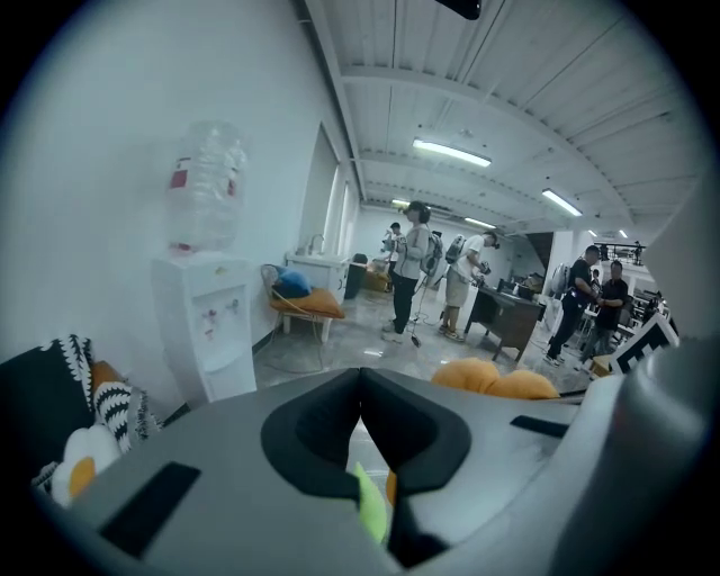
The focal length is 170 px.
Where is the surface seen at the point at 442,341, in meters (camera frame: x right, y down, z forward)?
(1.134, 0.762, 2.090)

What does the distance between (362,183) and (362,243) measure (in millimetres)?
1732

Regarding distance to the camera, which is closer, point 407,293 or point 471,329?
point 407,293

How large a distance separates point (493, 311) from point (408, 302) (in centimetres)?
151.7

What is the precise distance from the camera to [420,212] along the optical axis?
168.0 cm

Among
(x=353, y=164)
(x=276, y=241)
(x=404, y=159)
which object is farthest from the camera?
(x=353, y=164)

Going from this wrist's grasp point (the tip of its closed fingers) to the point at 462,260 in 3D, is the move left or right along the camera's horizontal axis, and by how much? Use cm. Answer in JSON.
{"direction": "right", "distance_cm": 132.9}

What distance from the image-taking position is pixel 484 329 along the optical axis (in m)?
2.694

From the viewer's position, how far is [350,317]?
2421mm

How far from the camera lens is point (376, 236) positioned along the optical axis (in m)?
5.042

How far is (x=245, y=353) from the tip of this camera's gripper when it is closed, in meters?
0.869

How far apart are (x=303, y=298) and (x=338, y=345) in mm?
757

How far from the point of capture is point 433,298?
449.1 centimetres

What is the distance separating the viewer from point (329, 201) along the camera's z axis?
9.877 ft

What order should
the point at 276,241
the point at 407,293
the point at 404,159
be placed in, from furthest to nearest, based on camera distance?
the point at 404,159
the point at 407,293
the point at 276,241

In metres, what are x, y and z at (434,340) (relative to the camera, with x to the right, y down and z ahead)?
(1.023, 0.743, 2.104)

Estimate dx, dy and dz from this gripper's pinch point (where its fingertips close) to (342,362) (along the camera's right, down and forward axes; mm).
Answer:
(-141, 634, 1310)

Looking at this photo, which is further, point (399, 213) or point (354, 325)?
point (399, 213)

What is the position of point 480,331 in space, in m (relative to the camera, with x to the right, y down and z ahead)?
(2.144, 0.816, 2.554)

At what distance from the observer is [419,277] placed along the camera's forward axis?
1767mm

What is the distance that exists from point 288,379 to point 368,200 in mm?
5027

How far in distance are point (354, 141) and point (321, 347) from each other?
10.325 ft

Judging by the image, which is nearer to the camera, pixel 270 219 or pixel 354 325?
pixel 270 219

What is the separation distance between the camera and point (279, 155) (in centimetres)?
104.6

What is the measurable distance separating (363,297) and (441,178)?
3364 millimetres

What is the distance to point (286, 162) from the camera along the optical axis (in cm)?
115.8

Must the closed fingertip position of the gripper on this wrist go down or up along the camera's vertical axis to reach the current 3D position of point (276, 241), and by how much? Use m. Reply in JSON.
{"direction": "up", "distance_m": 0.414}
